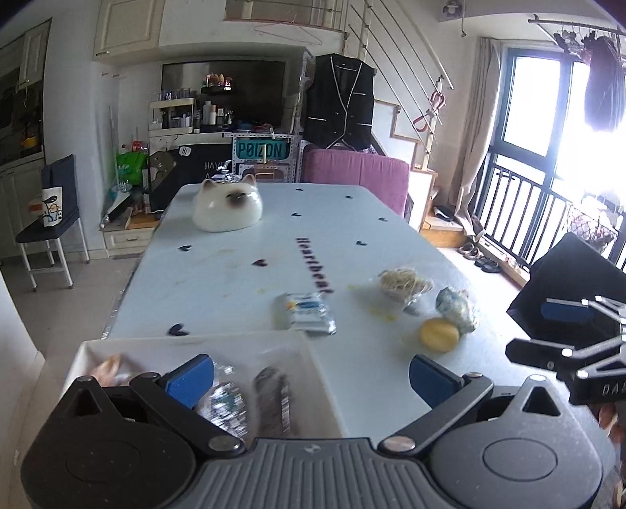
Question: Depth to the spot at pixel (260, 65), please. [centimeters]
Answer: 194.9 centimeters

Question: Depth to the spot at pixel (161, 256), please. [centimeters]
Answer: 54.6 centimeters

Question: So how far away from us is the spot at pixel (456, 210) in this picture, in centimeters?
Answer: 272.7 centimeters

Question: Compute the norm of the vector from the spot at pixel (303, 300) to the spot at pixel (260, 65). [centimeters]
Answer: 218.9 centimeters

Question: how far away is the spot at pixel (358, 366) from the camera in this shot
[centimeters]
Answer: 35.6 centimeters

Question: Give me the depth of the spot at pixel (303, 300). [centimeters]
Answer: 45.6 centimeters

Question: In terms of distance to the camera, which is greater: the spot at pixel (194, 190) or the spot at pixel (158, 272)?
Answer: the spot at pixel (194, 190)

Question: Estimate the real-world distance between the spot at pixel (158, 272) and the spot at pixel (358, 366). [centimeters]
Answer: 38.7 centimeters

